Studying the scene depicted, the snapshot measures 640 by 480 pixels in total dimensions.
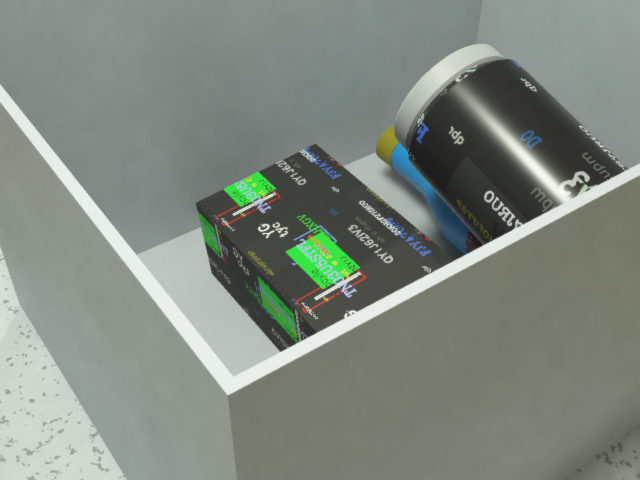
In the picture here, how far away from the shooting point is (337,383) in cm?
26.5

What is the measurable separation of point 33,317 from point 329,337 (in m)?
0.33

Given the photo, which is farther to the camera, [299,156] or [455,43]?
[455,43]

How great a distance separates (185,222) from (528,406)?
31.0cm

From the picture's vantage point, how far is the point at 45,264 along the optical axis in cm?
40.9

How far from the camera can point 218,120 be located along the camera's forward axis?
570 millimetres

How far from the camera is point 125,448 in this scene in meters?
0.42

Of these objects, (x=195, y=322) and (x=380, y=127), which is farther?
(x=380, y=127)

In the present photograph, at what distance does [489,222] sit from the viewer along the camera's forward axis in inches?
18.00

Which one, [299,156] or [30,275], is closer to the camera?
[30,275]

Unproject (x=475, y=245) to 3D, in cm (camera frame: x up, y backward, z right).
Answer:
(-0.4, -55.5, 10.2)

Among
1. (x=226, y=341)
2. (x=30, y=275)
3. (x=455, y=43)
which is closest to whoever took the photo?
(x=30, y=275)

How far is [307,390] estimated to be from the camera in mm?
257

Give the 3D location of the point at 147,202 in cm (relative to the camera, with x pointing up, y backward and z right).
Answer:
(2.5, -57.3, -11.7)

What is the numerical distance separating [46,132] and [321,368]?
12.13 inches

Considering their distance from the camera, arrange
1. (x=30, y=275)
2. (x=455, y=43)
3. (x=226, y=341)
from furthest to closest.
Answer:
(x=455, y=43) > (x=226, y=341) > (x=30, y=275)

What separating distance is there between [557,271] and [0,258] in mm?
421

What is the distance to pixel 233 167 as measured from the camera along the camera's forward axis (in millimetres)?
602

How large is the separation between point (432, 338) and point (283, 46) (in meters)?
0.33

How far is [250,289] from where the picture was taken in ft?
1.71

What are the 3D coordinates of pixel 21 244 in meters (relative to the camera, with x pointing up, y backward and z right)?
(-0.002, -0.449, -0.158)

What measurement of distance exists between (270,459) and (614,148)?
430 mm

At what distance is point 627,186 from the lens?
0.31 m
